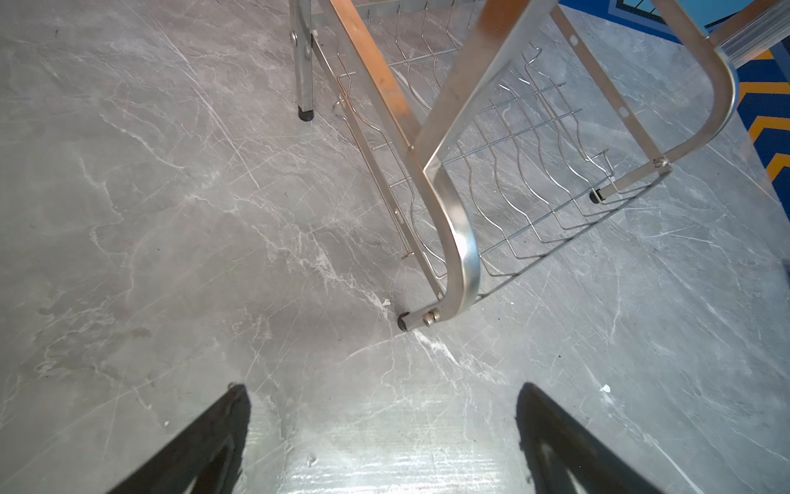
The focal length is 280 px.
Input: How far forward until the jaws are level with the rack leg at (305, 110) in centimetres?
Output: 25.2 centimeters
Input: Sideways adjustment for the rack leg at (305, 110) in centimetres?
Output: left by 7.8 centimeters
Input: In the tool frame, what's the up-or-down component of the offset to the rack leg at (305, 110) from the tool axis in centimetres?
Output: up by 7.3 centimeters
